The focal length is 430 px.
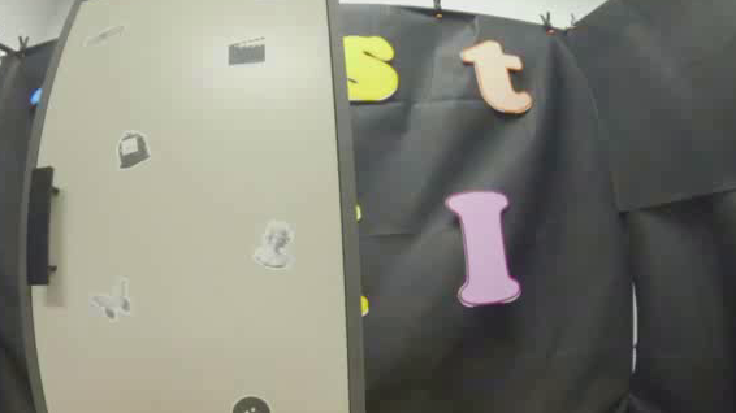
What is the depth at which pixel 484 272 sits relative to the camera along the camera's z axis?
1027mm

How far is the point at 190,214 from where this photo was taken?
1.302ft

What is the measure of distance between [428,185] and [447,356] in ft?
1.654

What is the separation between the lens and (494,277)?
1025 millimetres

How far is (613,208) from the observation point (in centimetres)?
89.2

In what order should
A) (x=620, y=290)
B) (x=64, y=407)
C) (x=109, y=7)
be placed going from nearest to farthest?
(x=64, y=407) → (x=109, y=7) → (x=620, y=290)

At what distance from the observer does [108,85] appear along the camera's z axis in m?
0.424

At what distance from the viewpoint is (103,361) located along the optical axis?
348 millimetres

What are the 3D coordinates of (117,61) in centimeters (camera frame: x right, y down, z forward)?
(-30.4, -22.6, 43.4)

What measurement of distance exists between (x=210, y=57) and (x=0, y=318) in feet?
3.541

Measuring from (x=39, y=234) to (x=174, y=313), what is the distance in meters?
0.193

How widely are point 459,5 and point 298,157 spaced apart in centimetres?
128.0

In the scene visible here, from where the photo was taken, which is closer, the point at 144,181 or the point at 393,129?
the point at 144,181

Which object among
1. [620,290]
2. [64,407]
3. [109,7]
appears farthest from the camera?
[620,290]

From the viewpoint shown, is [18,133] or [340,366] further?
[18,133]

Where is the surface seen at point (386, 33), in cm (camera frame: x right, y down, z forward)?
(6.8, -58.5, 113.8)

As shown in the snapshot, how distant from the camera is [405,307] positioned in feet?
3.323

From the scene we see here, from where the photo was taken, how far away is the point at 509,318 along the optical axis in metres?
1.025

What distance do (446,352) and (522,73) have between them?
92.0 centimetres

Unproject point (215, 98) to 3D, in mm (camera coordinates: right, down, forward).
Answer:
(-165, -143, 431)

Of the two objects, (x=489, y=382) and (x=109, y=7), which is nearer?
(x=109, y=7)

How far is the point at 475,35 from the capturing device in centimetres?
115.1

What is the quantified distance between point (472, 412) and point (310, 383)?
32.25 inches
